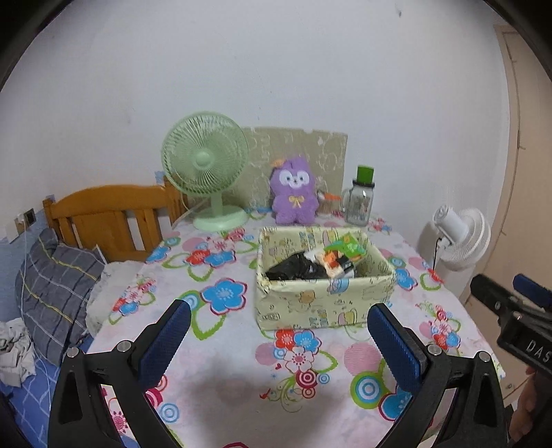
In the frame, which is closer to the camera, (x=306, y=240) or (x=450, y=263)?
(x=306, y=240)

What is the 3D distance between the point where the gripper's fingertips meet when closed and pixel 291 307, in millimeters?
150

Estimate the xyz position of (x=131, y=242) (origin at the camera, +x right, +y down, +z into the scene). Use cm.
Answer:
(-64.6, 0.9, 77.7)

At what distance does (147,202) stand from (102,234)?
33.3 cm

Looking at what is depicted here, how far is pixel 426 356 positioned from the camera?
2.30 inches

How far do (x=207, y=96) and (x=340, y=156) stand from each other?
499mm

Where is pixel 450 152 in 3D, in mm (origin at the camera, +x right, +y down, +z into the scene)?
(757, -389, 643)

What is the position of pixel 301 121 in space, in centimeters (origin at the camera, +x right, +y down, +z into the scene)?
(7.6, -38.9, 61.4)

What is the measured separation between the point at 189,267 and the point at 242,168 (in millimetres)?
271

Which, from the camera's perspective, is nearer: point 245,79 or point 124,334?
point 124,334

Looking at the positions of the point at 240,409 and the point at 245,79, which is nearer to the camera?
the point at 240,409

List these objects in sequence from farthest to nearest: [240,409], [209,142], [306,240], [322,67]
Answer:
[322,67] > [209,142] > [306,240] > [240,409]

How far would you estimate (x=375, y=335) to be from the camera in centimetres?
9.7

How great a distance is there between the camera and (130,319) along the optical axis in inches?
11.20

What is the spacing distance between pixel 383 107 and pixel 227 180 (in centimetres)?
60.1

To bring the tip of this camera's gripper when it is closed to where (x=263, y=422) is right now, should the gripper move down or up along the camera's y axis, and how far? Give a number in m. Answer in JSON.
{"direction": "down", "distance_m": 0.172}

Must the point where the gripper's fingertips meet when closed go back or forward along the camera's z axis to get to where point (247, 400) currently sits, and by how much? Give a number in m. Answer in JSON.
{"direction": "forward", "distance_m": 0.069}

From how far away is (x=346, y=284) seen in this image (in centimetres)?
25.5

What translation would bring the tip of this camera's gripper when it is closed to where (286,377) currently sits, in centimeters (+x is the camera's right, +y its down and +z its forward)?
(1.1, 14.1, 10.1)

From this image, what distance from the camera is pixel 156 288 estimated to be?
0.361 m

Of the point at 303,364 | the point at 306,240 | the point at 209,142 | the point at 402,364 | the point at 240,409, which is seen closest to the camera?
the point at 402,364

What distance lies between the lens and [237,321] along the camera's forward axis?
12.34 inches

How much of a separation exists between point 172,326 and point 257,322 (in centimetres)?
21.9

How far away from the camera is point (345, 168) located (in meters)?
0.693

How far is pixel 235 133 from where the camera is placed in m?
0.446

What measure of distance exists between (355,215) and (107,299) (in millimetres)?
755

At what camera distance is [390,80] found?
0.523 meters
